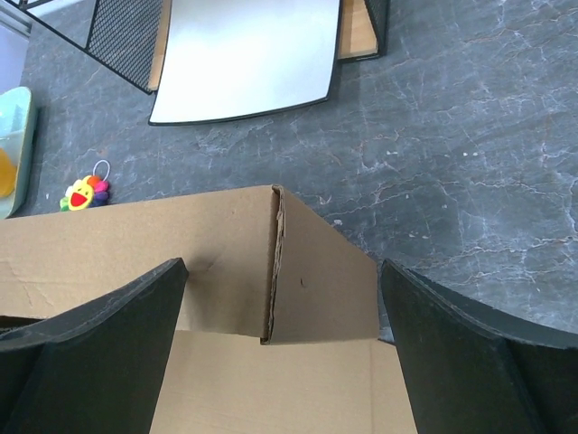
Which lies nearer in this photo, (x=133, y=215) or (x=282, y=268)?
(x=282, y=268)

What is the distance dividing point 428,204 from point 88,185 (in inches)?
16.24

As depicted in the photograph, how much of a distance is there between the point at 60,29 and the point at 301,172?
0.538 meters

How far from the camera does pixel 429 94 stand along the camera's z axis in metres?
0.301

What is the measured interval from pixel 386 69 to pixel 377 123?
0.172ft

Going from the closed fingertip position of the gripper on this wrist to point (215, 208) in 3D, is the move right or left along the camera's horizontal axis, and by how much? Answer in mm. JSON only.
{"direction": "left", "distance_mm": 29}

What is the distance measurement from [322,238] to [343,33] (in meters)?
0.236

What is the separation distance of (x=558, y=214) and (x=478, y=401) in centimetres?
23.2

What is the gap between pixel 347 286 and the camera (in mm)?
217

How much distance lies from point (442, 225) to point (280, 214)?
0.614 feet

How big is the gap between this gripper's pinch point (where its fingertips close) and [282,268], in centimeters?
1.2

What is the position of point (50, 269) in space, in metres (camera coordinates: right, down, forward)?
(-0.125, 0.027, 0.185)

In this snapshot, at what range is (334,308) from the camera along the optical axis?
19.4 cm

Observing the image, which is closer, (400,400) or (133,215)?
(133,215)

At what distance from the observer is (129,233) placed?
0.168m

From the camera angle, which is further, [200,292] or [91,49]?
[91,49]

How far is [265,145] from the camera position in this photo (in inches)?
14.42

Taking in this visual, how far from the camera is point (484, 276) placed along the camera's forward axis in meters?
0.260

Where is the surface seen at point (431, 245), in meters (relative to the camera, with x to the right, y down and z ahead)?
(0.115, 0.022, 0.280)

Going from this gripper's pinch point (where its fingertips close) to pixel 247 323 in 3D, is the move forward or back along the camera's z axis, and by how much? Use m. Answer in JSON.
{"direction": "back", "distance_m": 0.019}

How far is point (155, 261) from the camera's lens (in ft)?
0.514

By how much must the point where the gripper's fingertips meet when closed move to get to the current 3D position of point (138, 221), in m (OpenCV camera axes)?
(-0.069, -0.019, 0.019)

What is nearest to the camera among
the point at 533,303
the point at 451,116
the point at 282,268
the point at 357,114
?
the point at 282,268

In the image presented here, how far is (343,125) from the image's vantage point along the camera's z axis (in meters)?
0.331

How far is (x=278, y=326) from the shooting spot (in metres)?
0.134

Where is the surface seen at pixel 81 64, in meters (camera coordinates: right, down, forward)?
(-0.319, -0.237, 0.542)

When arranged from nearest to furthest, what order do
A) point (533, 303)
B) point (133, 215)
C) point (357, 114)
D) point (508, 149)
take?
point (133, 215), point (533, 303), point (508, 149), point (357, 114)
